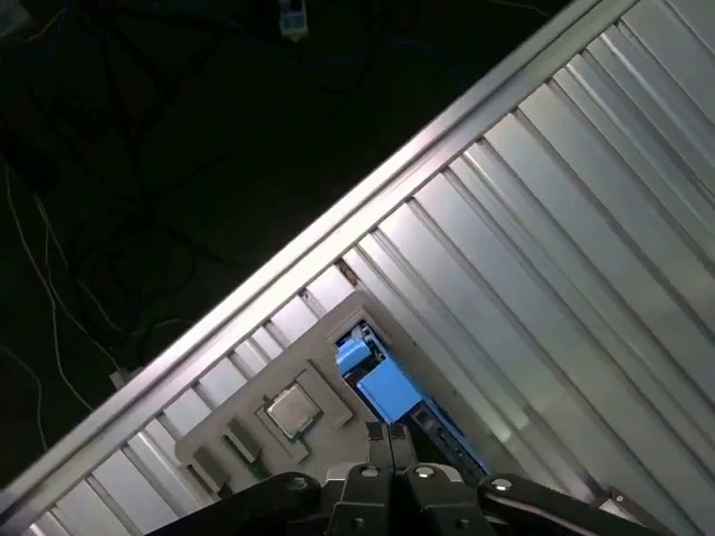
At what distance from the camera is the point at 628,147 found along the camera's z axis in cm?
37.8

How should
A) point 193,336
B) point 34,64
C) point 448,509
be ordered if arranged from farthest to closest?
point 34,64 > point 193,336 > point 448,509

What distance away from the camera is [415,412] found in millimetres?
217

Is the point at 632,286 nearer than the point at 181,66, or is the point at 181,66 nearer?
the point at 632,286

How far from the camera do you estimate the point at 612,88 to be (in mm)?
380

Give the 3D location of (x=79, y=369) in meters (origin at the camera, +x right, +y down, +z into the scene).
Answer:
(-0.763, 0.262, 1.202)

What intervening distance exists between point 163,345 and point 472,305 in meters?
1.046

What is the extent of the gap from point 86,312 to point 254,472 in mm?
1087

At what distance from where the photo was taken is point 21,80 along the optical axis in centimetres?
120.0

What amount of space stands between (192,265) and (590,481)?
107.1 cm

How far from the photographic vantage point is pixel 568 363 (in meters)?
0.374

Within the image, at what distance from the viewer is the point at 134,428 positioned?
14.54 inches

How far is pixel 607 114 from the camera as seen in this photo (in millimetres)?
379

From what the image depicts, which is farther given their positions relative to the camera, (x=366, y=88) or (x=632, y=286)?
(x=366, y=88)

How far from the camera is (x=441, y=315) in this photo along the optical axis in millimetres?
375

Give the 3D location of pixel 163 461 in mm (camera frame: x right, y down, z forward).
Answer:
(-164, 159, 369)

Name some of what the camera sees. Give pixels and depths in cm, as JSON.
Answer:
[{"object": "grey fixture plate", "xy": [251, 429], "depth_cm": 35.7}, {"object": "processor chip", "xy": [293, 412], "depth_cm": 35.4}]

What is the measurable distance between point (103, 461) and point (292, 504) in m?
0.353
